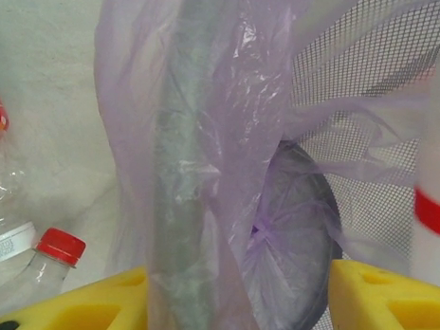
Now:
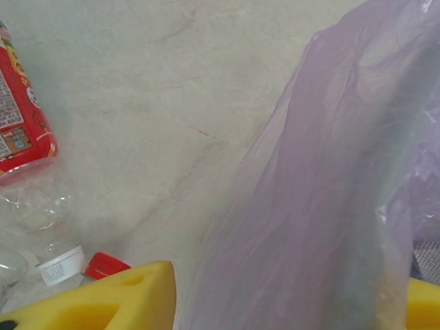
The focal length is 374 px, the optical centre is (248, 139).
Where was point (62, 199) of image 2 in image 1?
[12, 174]
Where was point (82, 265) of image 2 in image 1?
[33, 241]
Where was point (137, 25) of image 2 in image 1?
[96, 1]
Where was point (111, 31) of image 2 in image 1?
[68, 6]
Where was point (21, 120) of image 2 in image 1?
out of view
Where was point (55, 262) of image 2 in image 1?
[4, 237]
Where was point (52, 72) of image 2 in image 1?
[3, 44]
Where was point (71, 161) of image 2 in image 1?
[23, 137]
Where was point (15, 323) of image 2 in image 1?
on the gripper
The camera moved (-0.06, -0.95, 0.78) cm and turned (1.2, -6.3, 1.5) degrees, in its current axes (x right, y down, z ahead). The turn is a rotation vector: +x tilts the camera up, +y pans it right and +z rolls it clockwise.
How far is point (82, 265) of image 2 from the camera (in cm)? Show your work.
Same point in image 1: (33, 241)
Lens distortion: small
With the camera's turn undone = (33, 241) rotated by (-1.2, 6.3, -1.5) degrees = (86, 249)
Disparity in y = 249 - 265 = -16 px
Pixels from centre = 249 - 139 = 110 px
Depth = (focal length * move down - pixels from centre * move ahead) / disparity = (374 * (-0.95) - 110 * 0.78) / (-16) = (-355.3 - 85.8) / (-16) = -441.1 / (-16) = 27.6 cm
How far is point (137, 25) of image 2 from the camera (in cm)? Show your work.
Same point in image 1: (96, 1)
Lens distortion: small
With the camera's turn undone = (96, 1) rotated by (-1.2, 6.3, -1.5) degrees = (140, 18)
Disparity in y = 18 - 25 = -7 px, too small to triangulate
Estimated depth ~ 37.2 cm
